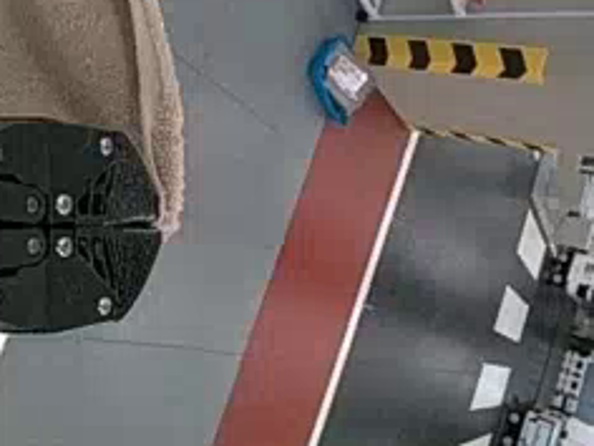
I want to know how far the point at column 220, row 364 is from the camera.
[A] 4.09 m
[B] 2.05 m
B
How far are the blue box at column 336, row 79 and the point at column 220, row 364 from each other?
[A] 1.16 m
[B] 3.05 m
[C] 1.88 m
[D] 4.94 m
A
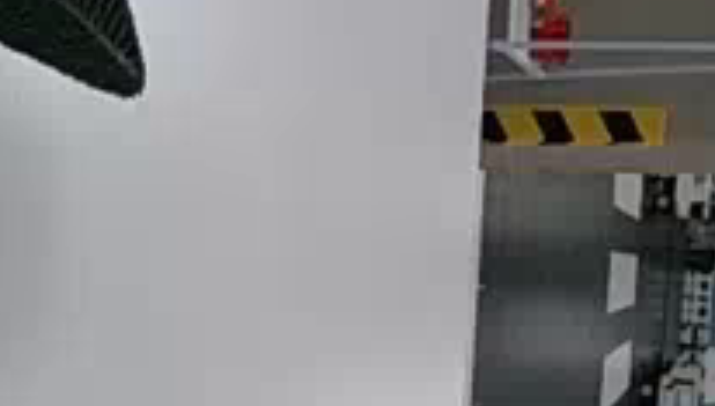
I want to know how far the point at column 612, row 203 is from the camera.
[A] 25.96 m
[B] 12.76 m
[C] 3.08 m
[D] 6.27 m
D
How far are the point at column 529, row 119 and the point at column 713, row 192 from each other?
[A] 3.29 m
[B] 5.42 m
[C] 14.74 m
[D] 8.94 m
D
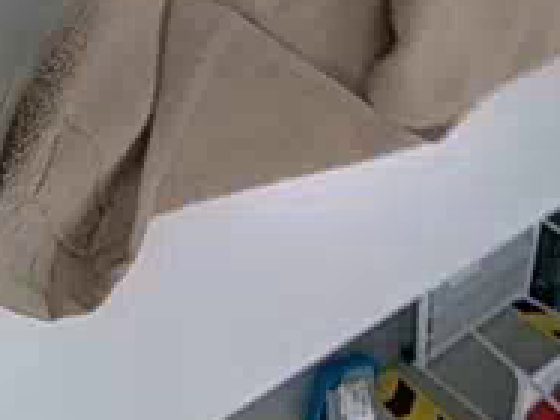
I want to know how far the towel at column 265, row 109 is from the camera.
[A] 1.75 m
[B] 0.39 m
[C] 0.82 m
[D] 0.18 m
B
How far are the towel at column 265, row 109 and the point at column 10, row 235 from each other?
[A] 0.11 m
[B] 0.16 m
B
